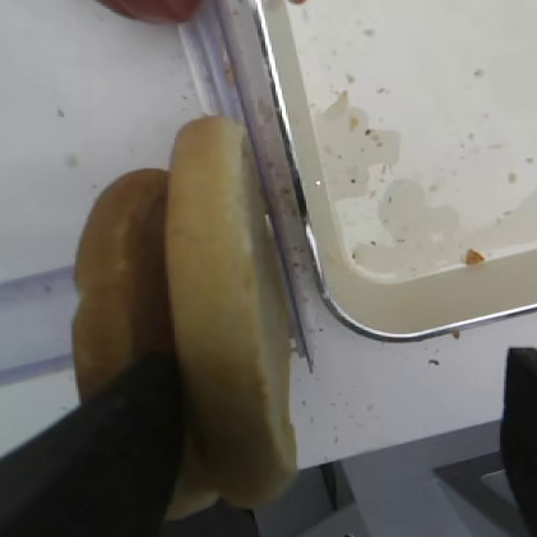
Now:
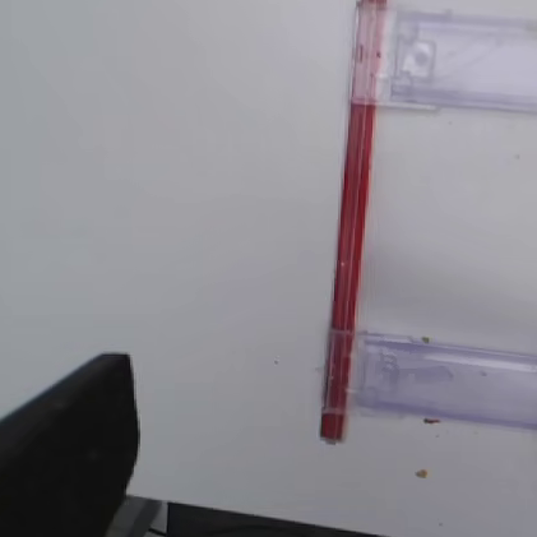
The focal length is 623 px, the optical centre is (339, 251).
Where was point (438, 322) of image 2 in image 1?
out of view
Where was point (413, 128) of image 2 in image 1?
out of view
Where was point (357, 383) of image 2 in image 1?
out of view
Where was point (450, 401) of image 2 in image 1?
out of view
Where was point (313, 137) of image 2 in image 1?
out of view
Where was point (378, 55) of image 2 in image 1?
out of view
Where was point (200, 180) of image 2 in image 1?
out of view
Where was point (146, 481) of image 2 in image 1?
out of view
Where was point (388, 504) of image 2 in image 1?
out of view
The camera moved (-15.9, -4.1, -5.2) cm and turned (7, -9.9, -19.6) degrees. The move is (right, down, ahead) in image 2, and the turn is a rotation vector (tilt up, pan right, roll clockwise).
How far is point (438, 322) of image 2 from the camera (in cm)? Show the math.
Match in image 1: out of view, so can't triangulate
Depth by eye ~ 27.2 cm
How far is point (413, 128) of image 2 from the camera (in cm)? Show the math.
Match in image 1: out of view, so can't triangulate
Depth by eye ~ 25.6 cm
